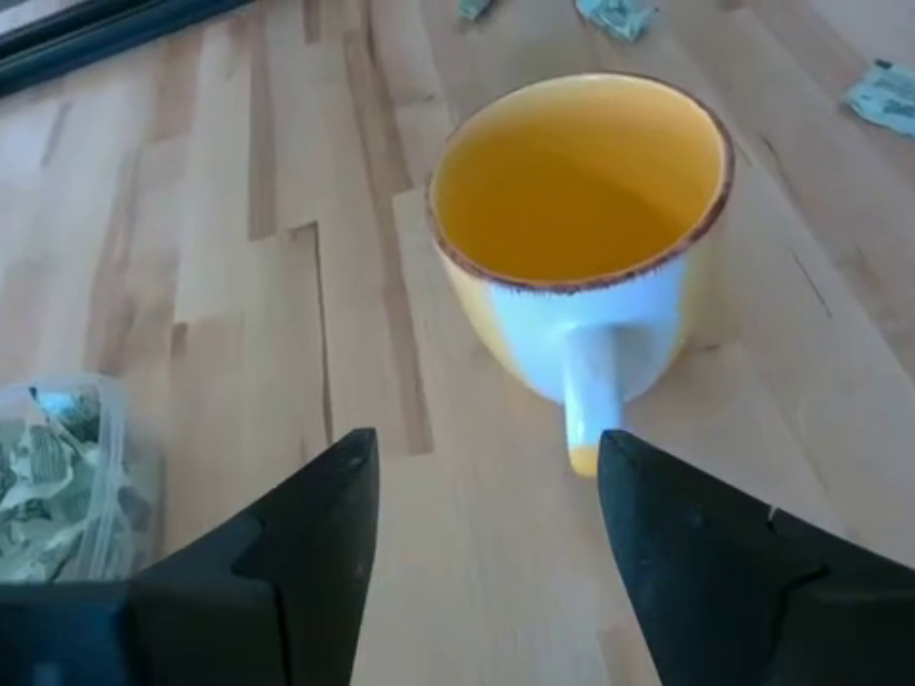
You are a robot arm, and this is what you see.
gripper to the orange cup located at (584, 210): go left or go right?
Right, as far as I can tell.
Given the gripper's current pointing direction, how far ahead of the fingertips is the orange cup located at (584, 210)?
4.9 inches from the fingertips.
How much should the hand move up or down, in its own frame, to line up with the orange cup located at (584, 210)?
It's 1.1 inches up.
